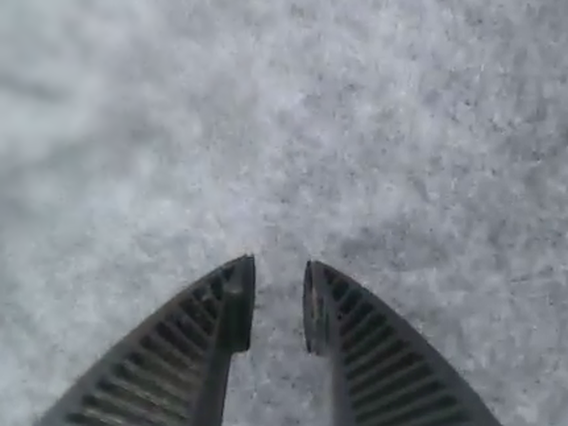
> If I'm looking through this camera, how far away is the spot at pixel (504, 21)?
The spot at pixel (504, 21) sits 17.8 centimetres from the camera.
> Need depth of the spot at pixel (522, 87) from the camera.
The z-distance from the camera to the spot at pixel (522, 87) is 17.7 centimetres.
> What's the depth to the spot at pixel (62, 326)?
The camera is separated from the spot at pixel (62, 326) by 16.8 centimetres.
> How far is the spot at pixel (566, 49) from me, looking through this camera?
Measured from the camera, the spot at pixel (566, 49) is 17.8 centimetres away.
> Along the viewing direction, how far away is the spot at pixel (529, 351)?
The spot at pixel (529, 351) sits 17.0 centimetres from the camera.
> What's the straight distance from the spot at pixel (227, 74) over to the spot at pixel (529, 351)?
The distance from the spot at pixel (227, 74) to the spot at pixel (529, 351) is 12.0 centimetres.
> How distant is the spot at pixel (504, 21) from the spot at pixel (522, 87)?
Taking depth into account, the spot at pixel (522, 87) and the spot at pixel (504, 21) are 2.1 centimetres apart.
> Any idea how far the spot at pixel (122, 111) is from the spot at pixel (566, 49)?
Between the spot at pixel (122, 111) and the spot at pixel (566, 49), the distance is 13.6 centimetres.
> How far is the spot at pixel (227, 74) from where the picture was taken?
The estimated depth of the spot at pixel (227, 74) from the camera is 17.6 centimetres.
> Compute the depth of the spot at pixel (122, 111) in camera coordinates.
Measured from the camera, the spot at pixel (122, 111) is 17.3 centimetres away.
